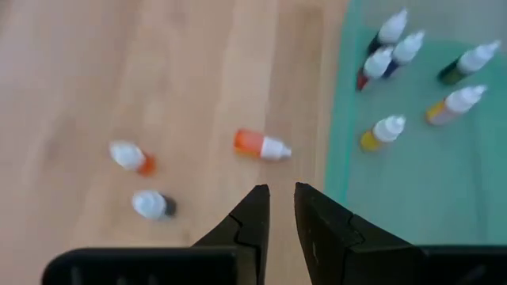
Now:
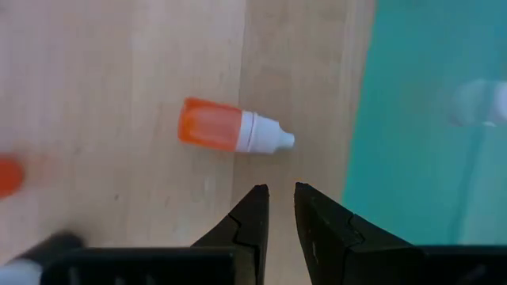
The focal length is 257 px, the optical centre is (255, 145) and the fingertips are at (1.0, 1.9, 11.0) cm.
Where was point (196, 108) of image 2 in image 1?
[242, 133]
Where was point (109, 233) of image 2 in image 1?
[194, 203]
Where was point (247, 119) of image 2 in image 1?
[266, 140]
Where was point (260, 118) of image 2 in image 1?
[273, 140]
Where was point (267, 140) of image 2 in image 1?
[276, 150]
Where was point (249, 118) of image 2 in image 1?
[267, 140]
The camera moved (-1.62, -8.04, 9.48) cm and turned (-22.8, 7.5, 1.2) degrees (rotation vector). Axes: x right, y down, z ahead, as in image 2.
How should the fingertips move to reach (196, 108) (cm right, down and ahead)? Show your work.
Same point in image 1: (242, 133)
Lens distortion: small
Without the rotation = (242, 133) rotated by (22.8, -7.5, -1.2) degrees = (203, 22)
Shift in y = 22 - 108 = -86 px
Pixels from centre = 22 - 145 = -123 px
Depth = (focal length * move down - pixels from centre * move ahead) / shift = (257 * (-8.04) - (-123) * 9.48) / (-86) = (-2066.28 - (-1166.04)) / (-86) = -900.24 / (-86) = 10.5 cm
Right of the camera = (x - centre x) * depth / focal length = (196 - 255) * 10.5 / 257 = -2.4 cm
Down from the camera = (y - centre y) * depth / focal length = (108 - 145) * 10.5 / 257 = -1.5 cm
Offset = (right, down, depth) - fingertips = (-2.4, -1.5, 10.5) - (1.0, 1.9, 11.0) = (-3.4, -3.4, -0.5) cm
Between the fingers? no
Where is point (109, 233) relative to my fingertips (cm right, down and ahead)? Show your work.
Same point in image 1: (194, 203)
Lens distortion: small
Without the rotation = (194, 203) rotated by (22.8, -7.5, -1.2) degrees = (158, 101)
Shift in y = 101 - 233 = -132 px
Pixels from centre = 101 - 145 = -44 px
Depth = (focal length * move down - pixels from centre * move ahead) / shift = (257 * (-8.04) - (-44) * 9.48) / (-132) = (-2066.28 - (-417.12)) / (-132) = -1649.16 / (-132) = 12.5 cm
Right of the camera = (x - centre x) * depth / focal length = (109 - 255) * 12.5 / 257 = -7.1 cm
Down from the camera = (y - centre y) * depth / focal length = (233 - 145) * 12.5 / 257 = 4.3 cm
Offset = (right, down, depth) - fingertips = (-7.1, 4.3, 12.5) - (1.0, 1.9, 11.0) = (-8.1, 2.4, 1.5) cm
Between the fingers? no
